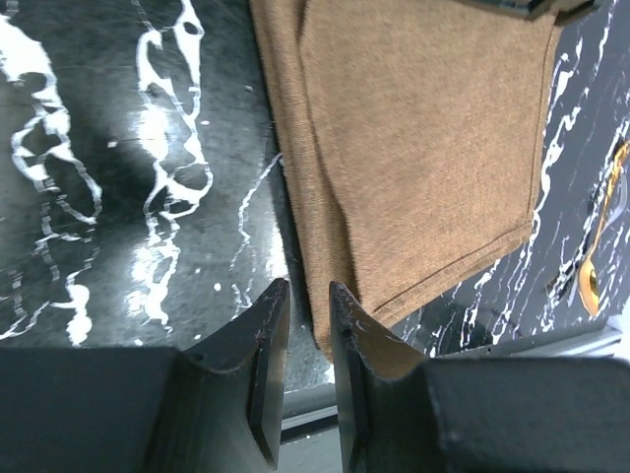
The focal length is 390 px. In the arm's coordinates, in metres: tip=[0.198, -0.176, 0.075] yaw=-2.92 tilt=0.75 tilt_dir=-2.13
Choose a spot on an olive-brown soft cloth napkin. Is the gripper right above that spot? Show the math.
Olive-brown soft cloth napkin: pixel (409, 102)
Where the gripper would land: (242, 237)
Error right in the image ≈ 0.103 m
Error up in the image ≈ 0.068 m
Image right, in the arm's axes = (cos(yaw), sin(yaw)) = (cos(-2.92), sin(-2.92)) = (-0.976, -0.220)
Image up, in the arm's axes = (-sin(yaw), cos(yaw)) = (0.220, -0.976)
Move = error right × image right + error up × image up = 0.103 × (-0.976, -0.220) + 0.068 × (0.220, -0.976) = (-0.086, -0.089) m
Target = tip + move = (0.198, -0.176) + (-0.086, -0.089) = (0.112, -0.265) m
Distance to move = √((-0.086)² + (-0.089)²) = 0.124 m
Lined up (within 0.02 m)? 0.124 ≥ 0.02, so no
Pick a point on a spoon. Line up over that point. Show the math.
Spoon: pixel (587, 276)
Where the gripper would land: (242, 237)
Error right in the image ≈ 0.424 m
Error up in the image ≈ -0.123 m
Image right, in the arm's axes = (cos(yaw), sin(yaw)) = (cos(-2.92), sin(-2.92)) = (-0.976, -0.220)
Image up, in the arm's axes = (-sin(yaw), cos(yaw)) = (0.220, -0.976)
Move = error right × image right + error up × image up = 0.424 × (-0.976, -0.220) + (-0.123) × (0.220, -0.976) = (-0.441, 0.027) m
Target = tip + move = (0.198, -0.176) + (-0.441, 0.027) = (-0.243, -0.149) m
Distance to move = √((-0.441)² + 0.027²) = 0.442 m
Lined up before the move (within 0.02 m)? 0.442 ≥ 0.02, so no
